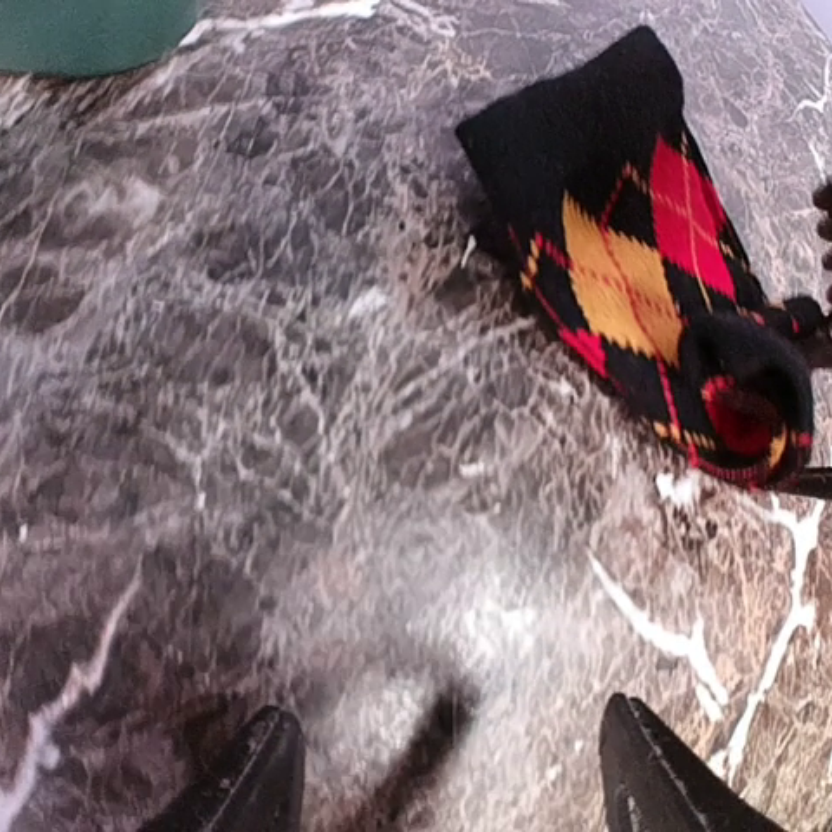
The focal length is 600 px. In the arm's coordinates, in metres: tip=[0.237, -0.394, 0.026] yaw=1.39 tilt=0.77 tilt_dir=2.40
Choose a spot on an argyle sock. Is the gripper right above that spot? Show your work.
Argyle sock: at (588, 163)
Spot straight below the gripper: (410, 710)
Error right in the picture ≈ 0.040 m
Error up in the picture ≈ 0.123 m
Picture right, in the arm's axes = (cos(yaw), sin(yaw)) = (cos(1.39), sin(1.39)) = (0.180, 0.984)
Picture up, in the arm's axes = (-sin(yaw), cos(yaw)) = (-0.984, 0.180)
Move = error right × picture right + error up × picture up = 0.040 × (0.180, 0.984) + 0.123 × (-0.984, 0.180) = (-0.114, 0.061) m
Goal = tip + move = (0.237, -0.394) + (-0.114, 0.061) = (0.123, -0.333) m
Length of the move = √((-0.114)² + 0.061²) = 0.129 m
Lined up (within 0.02 m)? 0.129 ≥ 0.02, so no
